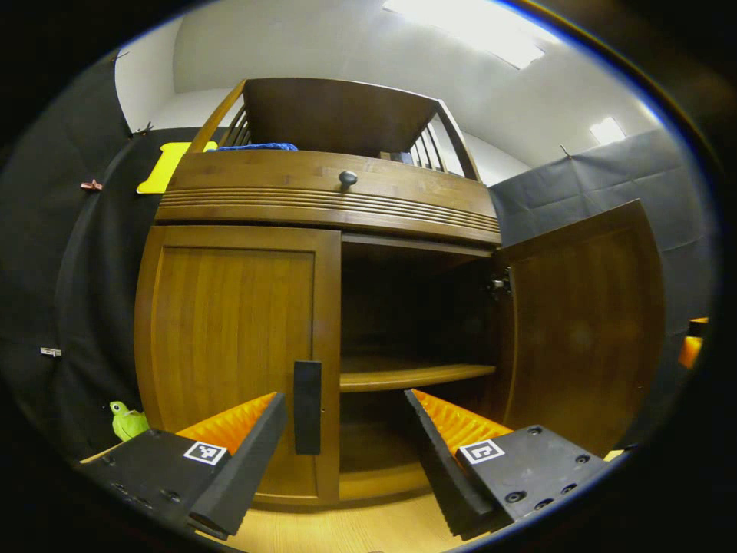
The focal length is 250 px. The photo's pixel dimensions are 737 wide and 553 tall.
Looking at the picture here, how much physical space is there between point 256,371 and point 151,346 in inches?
5.96

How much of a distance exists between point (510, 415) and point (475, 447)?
0.361 metres

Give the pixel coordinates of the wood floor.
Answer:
(343, 530)

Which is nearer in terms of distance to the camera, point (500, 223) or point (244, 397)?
point (244, 397)

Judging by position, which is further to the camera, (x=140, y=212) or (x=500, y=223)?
(x=500, y=223)

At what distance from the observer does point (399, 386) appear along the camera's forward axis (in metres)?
0.312

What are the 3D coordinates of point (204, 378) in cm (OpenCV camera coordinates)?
(-20.1, 14.6, 23.3)

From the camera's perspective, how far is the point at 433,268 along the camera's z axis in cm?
52.1

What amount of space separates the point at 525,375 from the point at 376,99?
855 mm

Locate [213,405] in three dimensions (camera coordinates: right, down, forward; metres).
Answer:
(-0.192, 0.190, 0.227)

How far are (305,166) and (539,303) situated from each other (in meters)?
0.429

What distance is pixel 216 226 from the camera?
0.913 ft

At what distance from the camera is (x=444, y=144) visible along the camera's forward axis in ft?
4.686

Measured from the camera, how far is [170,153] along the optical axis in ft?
2.142

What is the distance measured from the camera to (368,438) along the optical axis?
554 millimetres

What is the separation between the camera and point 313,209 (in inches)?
12.70

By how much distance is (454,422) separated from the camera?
0.319 feet

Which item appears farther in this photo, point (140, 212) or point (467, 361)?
point (140, 212)
